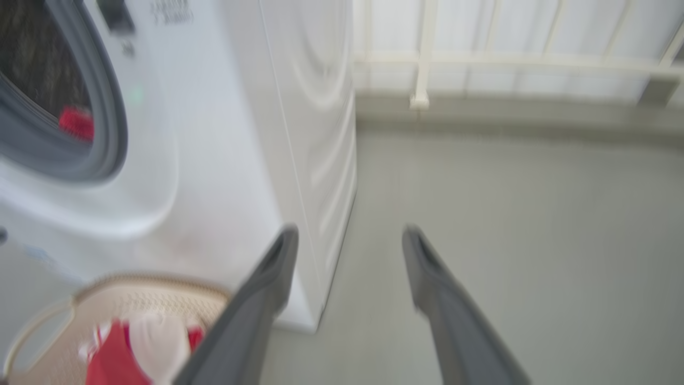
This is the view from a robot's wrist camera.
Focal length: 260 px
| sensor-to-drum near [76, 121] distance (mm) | 374 |
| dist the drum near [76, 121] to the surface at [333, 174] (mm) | 397 |
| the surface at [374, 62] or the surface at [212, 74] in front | surface at [212, 74] |
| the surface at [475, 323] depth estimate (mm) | 65 |
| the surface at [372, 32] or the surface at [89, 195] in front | surface at [89, 195] |
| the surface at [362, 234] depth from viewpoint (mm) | 664 |
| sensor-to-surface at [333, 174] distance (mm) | 472 |
